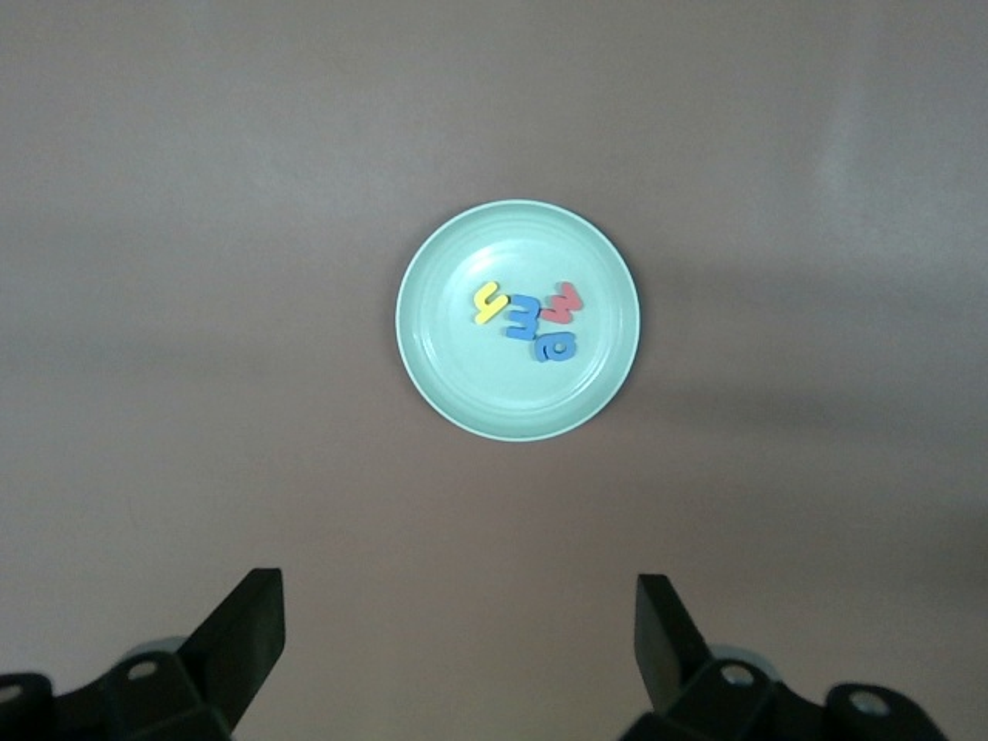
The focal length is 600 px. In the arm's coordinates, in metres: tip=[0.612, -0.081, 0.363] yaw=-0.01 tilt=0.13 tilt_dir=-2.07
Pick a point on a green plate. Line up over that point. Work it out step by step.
Green plate: pixel (494, 388)
Where the gripper would land: (513, 362)
Error right in the picture ≈ -0.017 m
Error up in the picture ≈ -0.023 m
Picture right, in the arm's axes = (cos(yaw), sin(yaw)) = (cos(-0.01), sin(-0.01)) = (1.000, -0.010)
Picture up, in the arm's axes = (-sin(yaw), cos(yaw)) = (0.010, 1.000)
Move = error right × picture right + error up × picture up = -0.017 × (1.000, -0.010) + (-0.023) × (0.010, 1.000) = (-0.017, -0.023) m
New position = tip + move = (0.612, -0.081) + (-0.017, -0.023) = (0.595, -0.104) m
Distance to move = √((-0.017)² + (-0.023)²) = 0.029 m
Lined up to begin with (within 0.02 m)? 0.029 ≥ 0.02, so no
